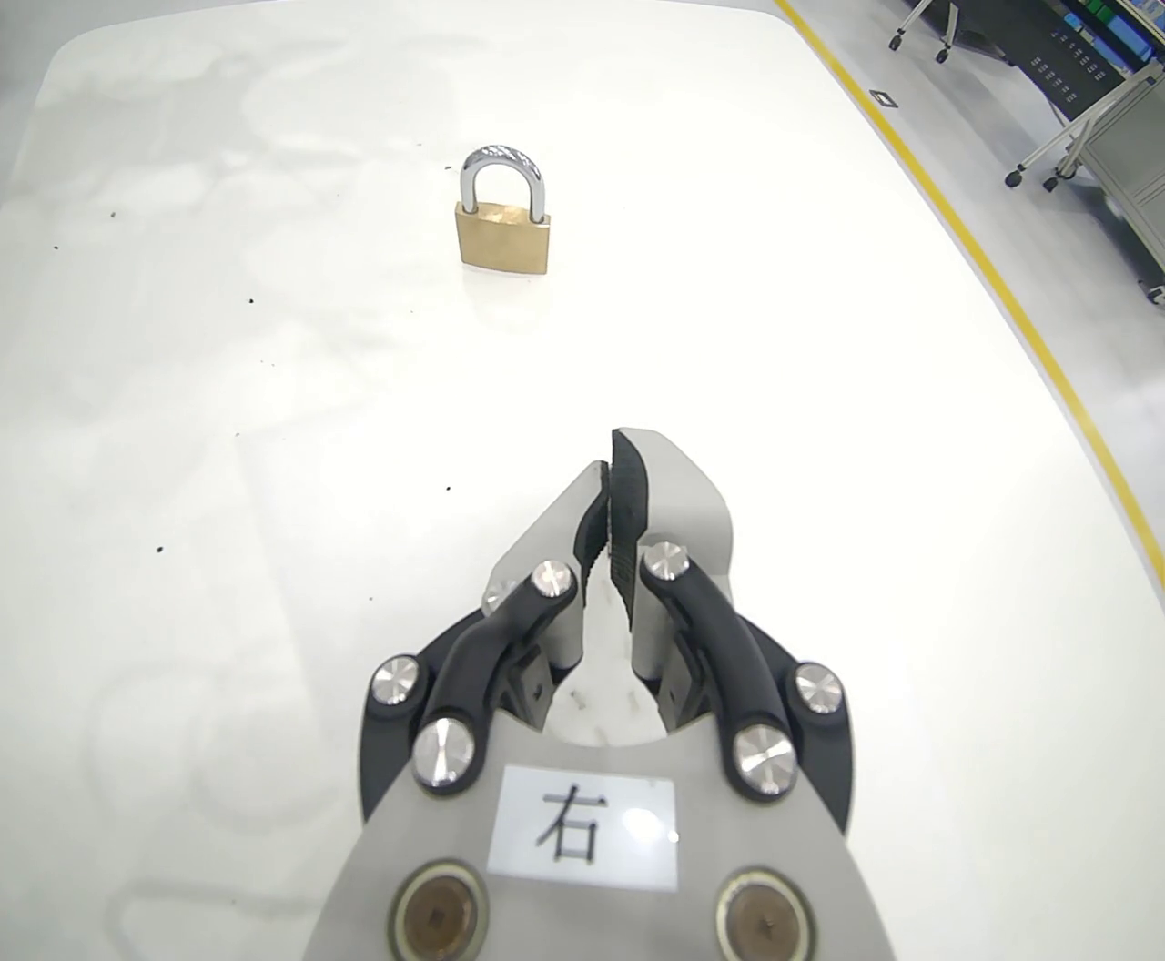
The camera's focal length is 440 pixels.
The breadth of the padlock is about 0.04 meters.
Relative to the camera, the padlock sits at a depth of 0.21 meters.
